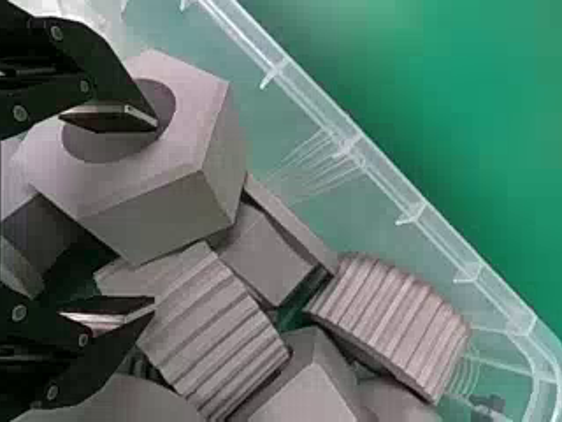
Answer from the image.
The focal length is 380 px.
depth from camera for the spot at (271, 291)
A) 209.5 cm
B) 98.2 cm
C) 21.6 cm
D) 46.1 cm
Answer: C
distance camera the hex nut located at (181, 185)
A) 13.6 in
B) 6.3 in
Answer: B
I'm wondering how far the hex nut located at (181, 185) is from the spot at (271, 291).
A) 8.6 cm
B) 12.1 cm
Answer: A
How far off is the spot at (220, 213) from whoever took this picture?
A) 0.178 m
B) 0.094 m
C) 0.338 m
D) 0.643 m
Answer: A
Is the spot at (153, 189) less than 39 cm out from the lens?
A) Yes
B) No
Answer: A
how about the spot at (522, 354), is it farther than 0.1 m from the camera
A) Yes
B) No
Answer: A
